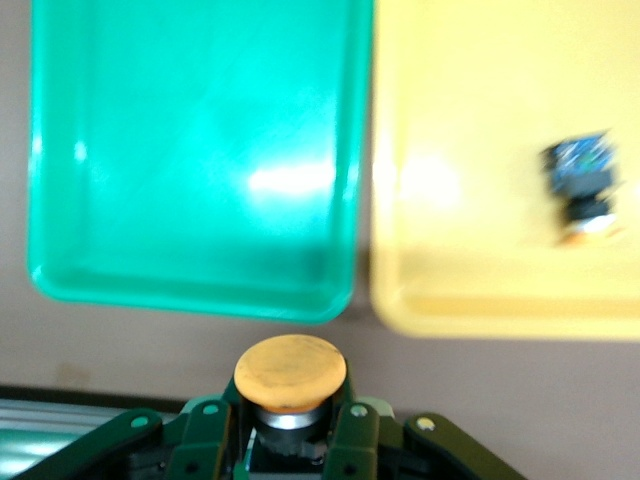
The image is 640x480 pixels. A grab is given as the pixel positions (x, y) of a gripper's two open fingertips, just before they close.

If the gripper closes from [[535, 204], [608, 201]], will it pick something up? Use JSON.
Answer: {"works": true}

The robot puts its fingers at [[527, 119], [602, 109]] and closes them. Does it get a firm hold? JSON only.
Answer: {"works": false, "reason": "misses"}

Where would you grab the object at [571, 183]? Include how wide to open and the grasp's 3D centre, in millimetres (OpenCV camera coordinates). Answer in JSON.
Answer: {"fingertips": [[531, 201], [616, 181]], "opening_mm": 65, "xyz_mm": [193, -38, 294]}

